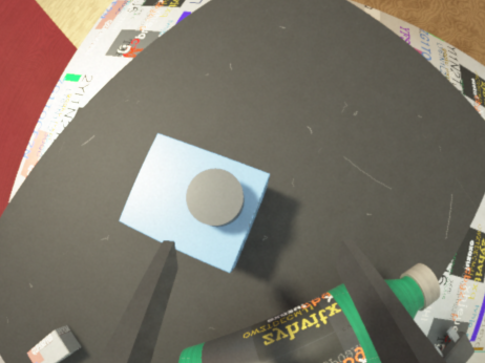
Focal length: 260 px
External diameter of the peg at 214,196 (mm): 30 mm
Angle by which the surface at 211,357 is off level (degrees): 61 deg
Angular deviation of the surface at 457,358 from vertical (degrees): 90 deg
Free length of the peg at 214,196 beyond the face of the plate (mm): 14 mm
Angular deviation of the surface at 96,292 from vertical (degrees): 90 deg
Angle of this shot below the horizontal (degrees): 77 deg
